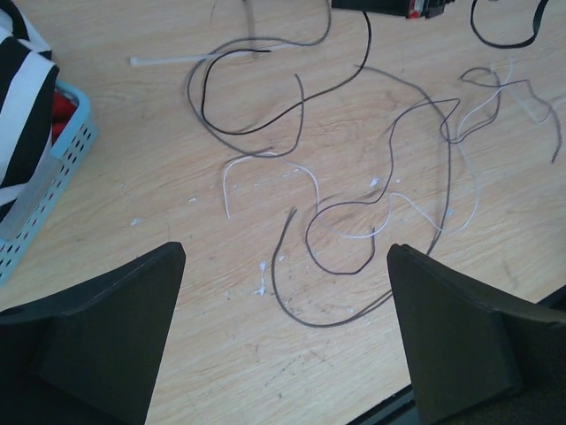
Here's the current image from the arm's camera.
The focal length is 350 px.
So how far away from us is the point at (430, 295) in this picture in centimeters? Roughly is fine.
10 cm
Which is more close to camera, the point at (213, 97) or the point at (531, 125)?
The point at (213, 97)
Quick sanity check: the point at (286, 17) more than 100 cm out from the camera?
No
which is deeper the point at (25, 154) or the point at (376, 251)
The point at (376, 251)
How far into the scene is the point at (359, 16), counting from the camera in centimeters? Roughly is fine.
49 cm
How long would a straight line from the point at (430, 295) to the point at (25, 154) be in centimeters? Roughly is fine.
35 cm
